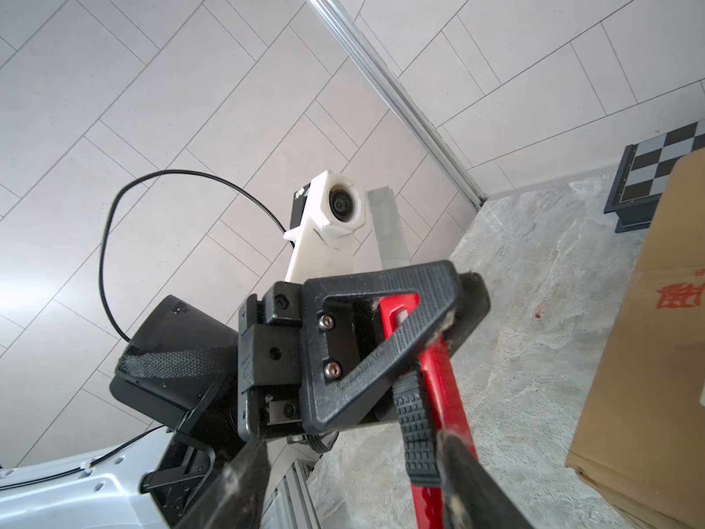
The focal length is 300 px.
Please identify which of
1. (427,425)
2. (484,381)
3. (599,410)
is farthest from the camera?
(484,381)

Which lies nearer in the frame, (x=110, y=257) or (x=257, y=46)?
(x=110, y=257)

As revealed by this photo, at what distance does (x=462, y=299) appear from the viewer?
0.331ft

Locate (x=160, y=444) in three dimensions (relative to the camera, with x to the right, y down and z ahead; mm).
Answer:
(-151, 132, 222)

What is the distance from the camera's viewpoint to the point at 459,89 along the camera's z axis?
1.985 feet

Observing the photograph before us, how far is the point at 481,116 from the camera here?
0.615 metres

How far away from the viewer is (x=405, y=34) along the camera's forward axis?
0.598 meters

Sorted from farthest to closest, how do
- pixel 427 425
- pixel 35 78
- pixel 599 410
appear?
1. pixel 35 78
2. pixel 599 410
3. pixel 427 425

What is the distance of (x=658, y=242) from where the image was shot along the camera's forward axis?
239mm

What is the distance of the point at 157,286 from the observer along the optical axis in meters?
0.570

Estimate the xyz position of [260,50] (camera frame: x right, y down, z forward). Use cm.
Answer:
(-18.8, -40.1, 62.9)

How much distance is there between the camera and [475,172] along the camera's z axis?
73.1 centimetres

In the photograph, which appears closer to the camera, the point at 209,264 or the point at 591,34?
the point at 591,34

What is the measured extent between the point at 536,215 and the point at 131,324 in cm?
78.5

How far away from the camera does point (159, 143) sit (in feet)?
1.874

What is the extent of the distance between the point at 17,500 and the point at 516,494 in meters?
0.430

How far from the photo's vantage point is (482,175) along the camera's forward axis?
2.374 ft

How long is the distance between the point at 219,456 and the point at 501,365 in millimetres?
371

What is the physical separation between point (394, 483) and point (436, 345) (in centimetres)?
41.5

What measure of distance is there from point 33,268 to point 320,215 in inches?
24.63

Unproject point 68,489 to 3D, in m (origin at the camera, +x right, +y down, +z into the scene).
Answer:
(-0.203, 0.149, 0.197)

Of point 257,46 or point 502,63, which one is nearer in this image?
point 502,63

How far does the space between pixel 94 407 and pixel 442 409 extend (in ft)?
2.299
